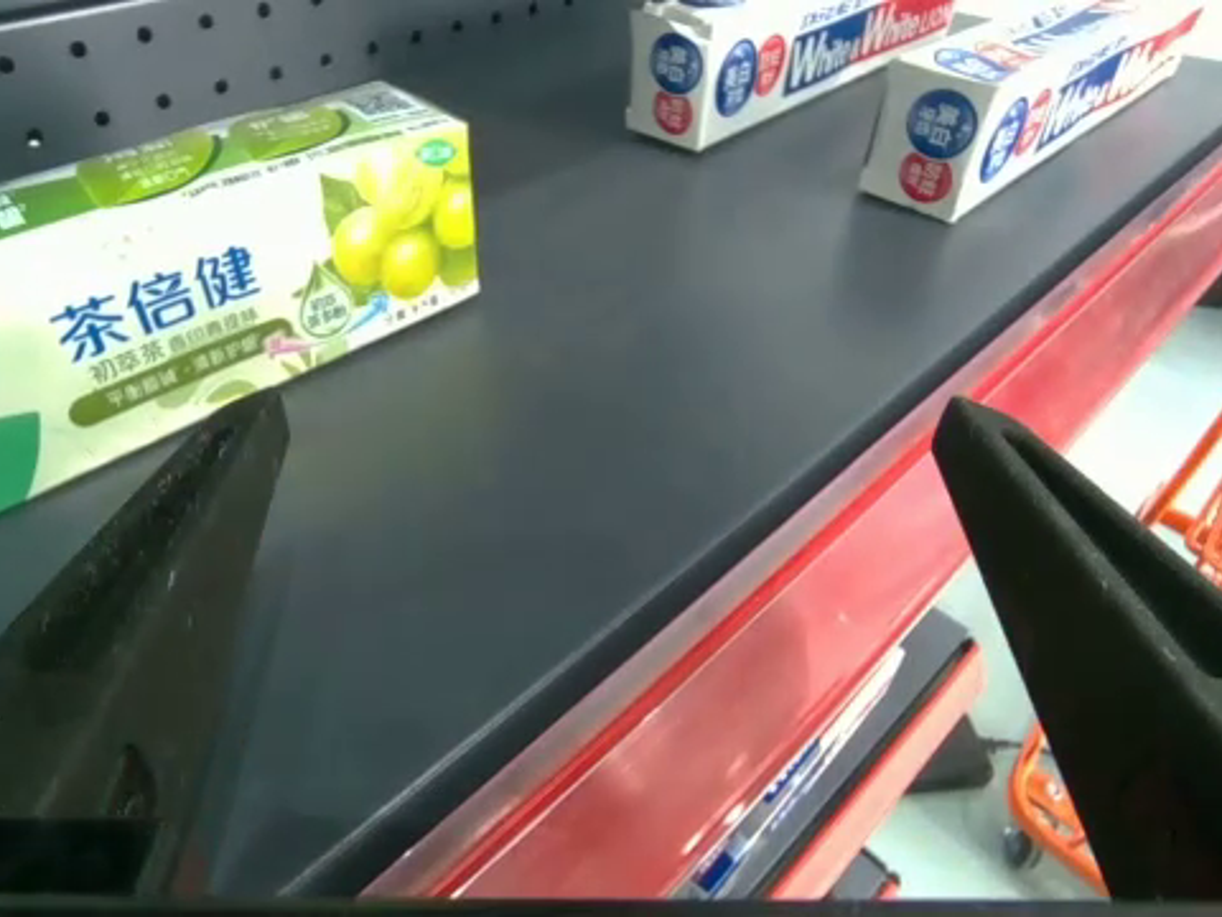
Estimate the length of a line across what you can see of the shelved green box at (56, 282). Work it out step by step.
True size ~ 6.6 cm
Opposite edges: (11, 181), (132, 451)
Size in the image = sqrt((132 - 11)**2 + (451 - 181)**2) = 296 px
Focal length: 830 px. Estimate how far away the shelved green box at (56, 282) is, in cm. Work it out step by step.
Depth = focal length * true size / size in the image = 830 * 6.6 / 296 = 18.5 cm
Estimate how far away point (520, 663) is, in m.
0.155
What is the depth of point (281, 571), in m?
0.176
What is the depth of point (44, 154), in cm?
33.0
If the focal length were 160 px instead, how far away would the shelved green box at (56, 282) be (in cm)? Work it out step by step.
Depth = focal length * true size / size in the image = 160 * 6.6 / 296 = 3.6 cm
